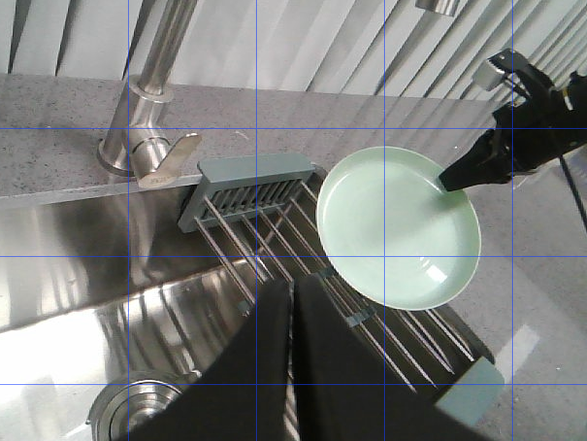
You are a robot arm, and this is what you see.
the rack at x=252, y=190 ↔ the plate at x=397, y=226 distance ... 7 inches
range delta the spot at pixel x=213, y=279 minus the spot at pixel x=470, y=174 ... 7 inches
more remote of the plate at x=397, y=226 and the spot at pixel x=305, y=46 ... The spot at pixel x=305, y=46
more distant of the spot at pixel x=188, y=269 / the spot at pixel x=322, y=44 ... The spot at pixel x=322, y=44
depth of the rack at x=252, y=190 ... 24 inches
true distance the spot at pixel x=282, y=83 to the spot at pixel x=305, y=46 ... 3 inches
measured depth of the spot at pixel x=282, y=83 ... 32 inches
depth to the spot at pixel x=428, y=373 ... 23 inches
